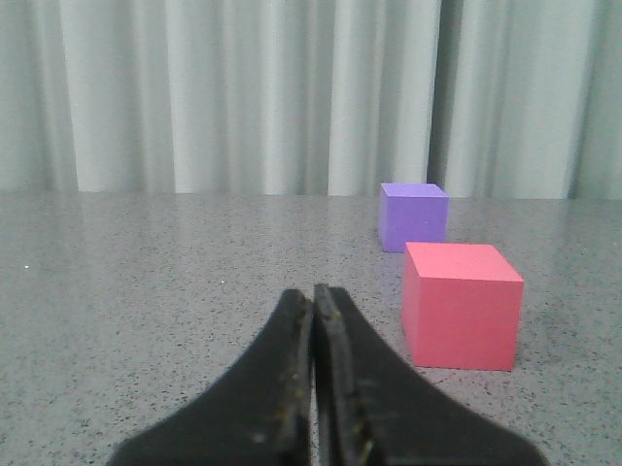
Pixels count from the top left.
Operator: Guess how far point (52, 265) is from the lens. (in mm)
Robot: around 452 millimetres
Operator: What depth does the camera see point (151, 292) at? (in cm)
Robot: around 39.7 centimetres
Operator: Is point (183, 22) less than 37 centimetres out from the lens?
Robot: no
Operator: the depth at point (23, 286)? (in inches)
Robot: around 16.0 inches
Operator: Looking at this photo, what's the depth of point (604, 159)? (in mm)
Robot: around 732 millimetres
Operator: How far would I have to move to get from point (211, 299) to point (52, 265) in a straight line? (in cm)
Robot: around 17.6 centimetres
